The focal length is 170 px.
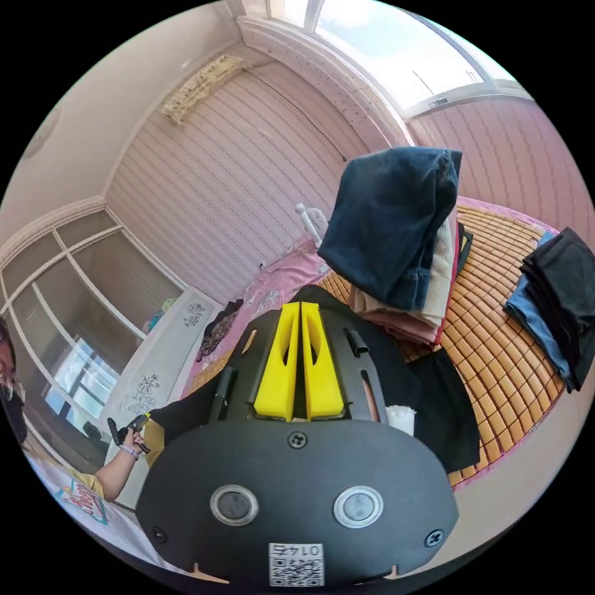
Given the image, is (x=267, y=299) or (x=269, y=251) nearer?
(x=267, y=299)

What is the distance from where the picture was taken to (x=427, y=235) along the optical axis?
0.185 meters

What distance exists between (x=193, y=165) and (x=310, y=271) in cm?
157.5

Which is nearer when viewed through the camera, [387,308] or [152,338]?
[387,308]

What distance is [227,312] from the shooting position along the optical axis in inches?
58.44

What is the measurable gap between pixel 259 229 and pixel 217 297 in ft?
3.153

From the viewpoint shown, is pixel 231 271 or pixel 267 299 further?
pixel 231 271

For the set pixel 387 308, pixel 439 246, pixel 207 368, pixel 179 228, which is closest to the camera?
pixel 439 246

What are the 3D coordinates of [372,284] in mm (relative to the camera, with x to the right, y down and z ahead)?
(115, -31, 256)

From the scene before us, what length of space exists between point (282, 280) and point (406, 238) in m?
0.949

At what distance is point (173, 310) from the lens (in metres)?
1.486

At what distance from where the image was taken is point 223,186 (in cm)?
130.8

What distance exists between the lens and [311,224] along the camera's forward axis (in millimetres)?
942

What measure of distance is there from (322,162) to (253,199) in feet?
2.373

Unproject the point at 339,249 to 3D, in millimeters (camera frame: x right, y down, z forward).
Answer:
(78, -106, 323)

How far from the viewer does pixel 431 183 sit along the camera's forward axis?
0.151 meters

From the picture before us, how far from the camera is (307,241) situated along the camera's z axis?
51.24 inches

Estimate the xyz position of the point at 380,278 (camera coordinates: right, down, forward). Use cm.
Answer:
(12.2, -3.8, 24.2)

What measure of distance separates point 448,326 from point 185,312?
1.964 metres

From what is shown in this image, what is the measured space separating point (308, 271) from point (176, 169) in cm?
171.0

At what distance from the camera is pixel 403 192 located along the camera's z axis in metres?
0.195

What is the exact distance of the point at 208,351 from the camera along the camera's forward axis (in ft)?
4.086

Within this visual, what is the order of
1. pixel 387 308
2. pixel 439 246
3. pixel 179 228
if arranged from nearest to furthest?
pixel 439 246 → pixel 387 308 → pixel 179 228
